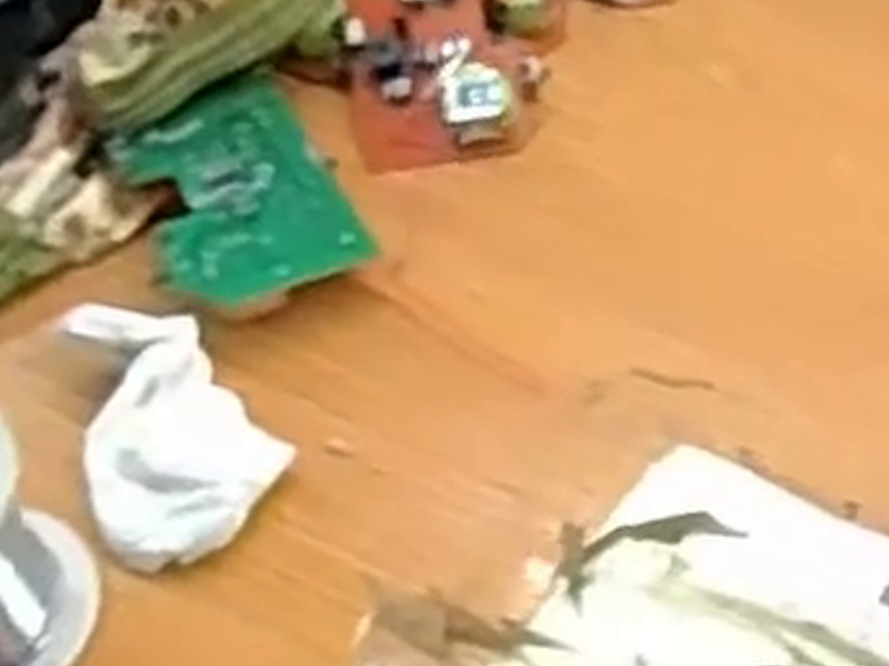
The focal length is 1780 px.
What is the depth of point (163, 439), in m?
0.459
